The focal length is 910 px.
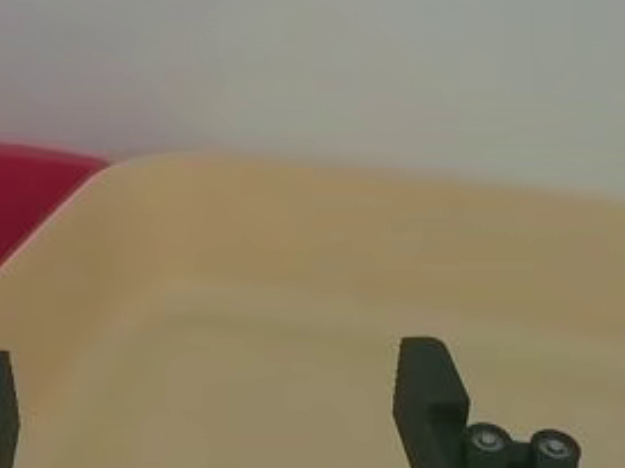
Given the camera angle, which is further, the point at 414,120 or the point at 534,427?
the point at 414,120

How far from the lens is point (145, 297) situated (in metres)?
0.44

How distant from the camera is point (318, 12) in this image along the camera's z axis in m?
0.41

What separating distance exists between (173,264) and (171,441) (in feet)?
0.36

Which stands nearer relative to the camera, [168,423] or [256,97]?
[168,423]

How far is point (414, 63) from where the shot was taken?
0.41 meters

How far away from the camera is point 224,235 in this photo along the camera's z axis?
0.45m

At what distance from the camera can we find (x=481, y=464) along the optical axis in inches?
5.96

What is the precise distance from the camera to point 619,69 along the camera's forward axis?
1.299 feet

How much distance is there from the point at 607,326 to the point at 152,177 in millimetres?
220

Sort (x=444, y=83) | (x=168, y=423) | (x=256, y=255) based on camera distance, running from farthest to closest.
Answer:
1. (x=256, y=255)
2. (x=444, y=83)
3. (x=168, y=423)

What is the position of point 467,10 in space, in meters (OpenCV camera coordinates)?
(0.065, -0.096, 0.397)

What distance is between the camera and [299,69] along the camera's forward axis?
42.6cm

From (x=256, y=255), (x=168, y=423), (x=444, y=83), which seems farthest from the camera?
(x=256, y=255)

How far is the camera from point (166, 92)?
17.48 inches

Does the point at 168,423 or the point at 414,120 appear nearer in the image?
the point at 168,423

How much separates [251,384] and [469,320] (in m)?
0.11

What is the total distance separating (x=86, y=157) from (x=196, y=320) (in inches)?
3.86

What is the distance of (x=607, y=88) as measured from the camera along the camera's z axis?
400mm

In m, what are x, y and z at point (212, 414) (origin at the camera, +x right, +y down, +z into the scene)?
(-0.043, 0.076, 0.383)

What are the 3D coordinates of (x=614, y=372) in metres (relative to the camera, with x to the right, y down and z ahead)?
(0.132, 0.061, 0.428)

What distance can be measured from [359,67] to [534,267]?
0.397ft

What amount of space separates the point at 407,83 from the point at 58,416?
21.3 cm
